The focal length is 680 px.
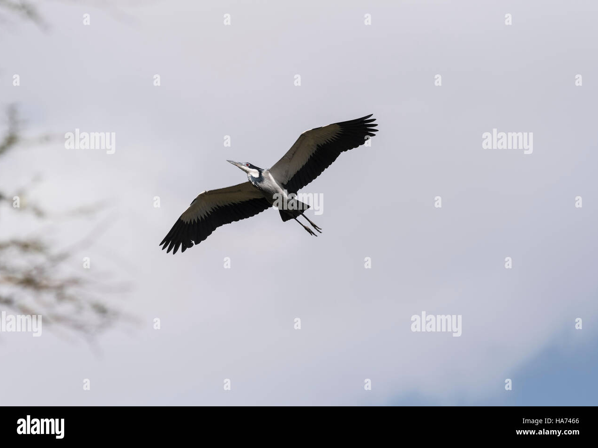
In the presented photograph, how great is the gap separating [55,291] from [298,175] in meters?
10.9

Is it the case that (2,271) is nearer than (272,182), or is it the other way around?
(2,271)

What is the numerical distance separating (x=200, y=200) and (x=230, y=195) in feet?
2.08

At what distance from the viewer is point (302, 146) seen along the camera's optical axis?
13.2m

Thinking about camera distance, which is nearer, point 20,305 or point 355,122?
point 20,305

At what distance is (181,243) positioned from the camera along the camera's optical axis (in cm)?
1440

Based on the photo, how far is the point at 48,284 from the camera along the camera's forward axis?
281 cm

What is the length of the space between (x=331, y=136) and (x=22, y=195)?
10273 millimetres

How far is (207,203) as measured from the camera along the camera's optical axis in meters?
14.2

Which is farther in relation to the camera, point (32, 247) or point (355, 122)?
point (355, 122)

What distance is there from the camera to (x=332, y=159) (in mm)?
13243

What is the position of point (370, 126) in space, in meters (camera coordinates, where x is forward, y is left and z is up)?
(12.95, -1.34, 1.86)

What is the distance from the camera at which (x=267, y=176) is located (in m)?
13.4

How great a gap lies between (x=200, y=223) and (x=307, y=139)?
3076 millimetres

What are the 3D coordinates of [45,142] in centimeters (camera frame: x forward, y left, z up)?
(331, 123, 40)

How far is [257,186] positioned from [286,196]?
2.04 ft

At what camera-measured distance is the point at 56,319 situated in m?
2.79

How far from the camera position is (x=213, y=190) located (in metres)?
13.8

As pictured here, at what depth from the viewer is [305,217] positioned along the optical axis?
45.3 feet

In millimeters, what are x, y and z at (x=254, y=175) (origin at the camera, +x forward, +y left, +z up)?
(13303, 861, 949)

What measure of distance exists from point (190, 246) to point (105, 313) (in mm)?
11458
